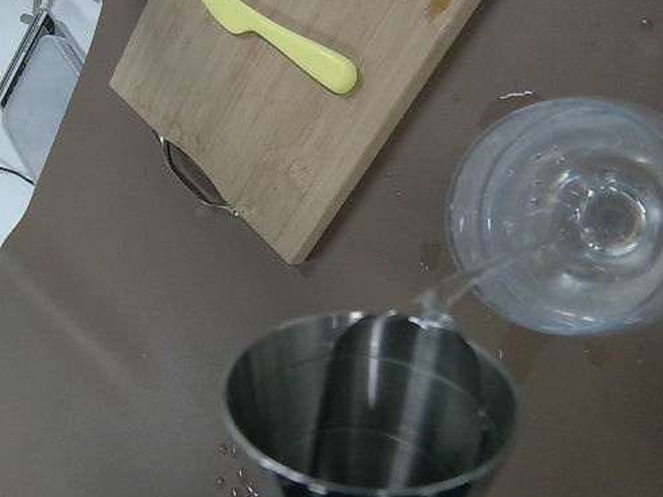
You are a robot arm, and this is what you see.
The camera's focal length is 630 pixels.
Operator: the spot at 511,138 further from lens than the spot at 19,430
Yes or no?
Robot: No
Operator: Depth estimate for the spot at 294,423, please.
Robot: By my estimate, the spot at 294,423 is 22.8 centimetres from the camera.
Operator: Less than 22 centimetres between the lens and the spot at 260,236? Yes or no?
Robot: No
Operator: Work out how far the spot at 307,210 is from the camera's viewpoint.
Robot: Measured from the camera, the spot at 307,210 is 42.2 centimetres away.
Operator: Guess how far the spot at 69,338 is from the lens.
Robot: The spot at 69,338 is at a depth of 58.9 centimetres.
Operator: Estimate the camera's range to the spot at 100,482.
Robot: The spot at 100,482 sits 57.4 centimetres from the camera.
